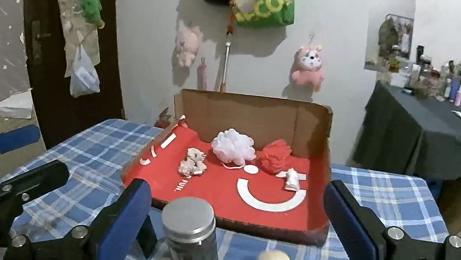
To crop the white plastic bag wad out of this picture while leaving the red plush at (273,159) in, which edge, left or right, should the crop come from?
Left
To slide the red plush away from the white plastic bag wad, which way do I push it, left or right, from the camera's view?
Right
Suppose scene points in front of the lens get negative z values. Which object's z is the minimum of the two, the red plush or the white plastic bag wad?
The white plastic bag wad
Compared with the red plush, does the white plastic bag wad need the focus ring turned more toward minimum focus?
No
